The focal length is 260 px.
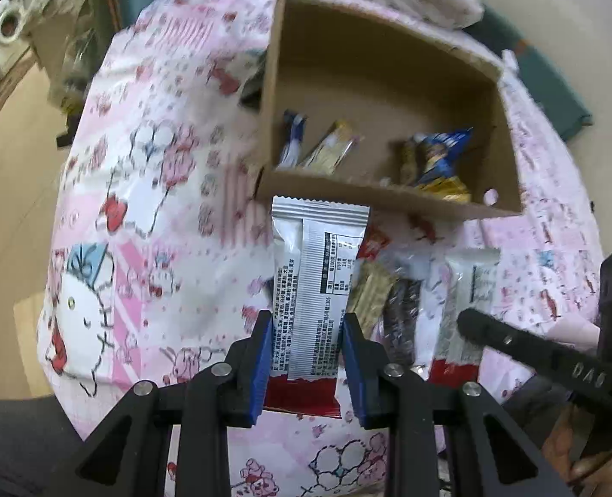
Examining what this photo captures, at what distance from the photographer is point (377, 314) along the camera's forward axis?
22.5cm

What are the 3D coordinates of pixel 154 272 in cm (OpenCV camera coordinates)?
(-12.7, 2.0, 19.6)

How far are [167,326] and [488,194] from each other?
1.281ft

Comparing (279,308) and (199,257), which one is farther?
(199,257)

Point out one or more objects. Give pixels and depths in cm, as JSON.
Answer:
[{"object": "blue-and-white stick", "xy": [292, 138], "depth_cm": 24.2}, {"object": "pink cartoon-print sheet", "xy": [155, 218], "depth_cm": 20.7}, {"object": "blue bag", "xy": [441, 158], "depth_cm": 23.0}, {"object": "wide silver snack packet", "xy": [318, 287], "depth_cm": 11.3}, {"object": "checked yellow bar", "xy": [370, 291], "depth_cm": 22.9}, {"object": "small red packet", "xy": [375, 246], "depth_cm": 26.4}]

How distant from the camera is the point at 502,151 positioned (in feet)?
0.796

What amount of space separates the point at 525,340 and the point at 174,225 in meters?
0.270

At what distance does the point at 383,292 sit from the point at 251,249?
0.124m

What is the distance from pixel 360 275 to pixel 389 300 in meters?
0.039

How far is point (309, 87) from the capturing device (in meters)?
0.266

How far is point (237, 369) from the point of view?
7.9 cm

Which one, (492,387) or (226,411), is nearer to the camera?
(226,411)

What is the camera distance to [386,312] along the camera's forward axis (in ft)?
0.776

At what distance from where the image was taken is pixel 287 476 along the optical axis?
0.539 ft

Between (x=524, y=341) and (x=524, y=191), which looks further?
(x=524, y=191)

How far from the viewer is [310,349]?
112 mm

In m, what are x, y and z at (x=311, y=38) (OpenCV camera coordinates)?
(0.006, -0.221, 0.214)

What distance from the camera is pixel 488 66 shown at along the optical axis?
0.773 ft
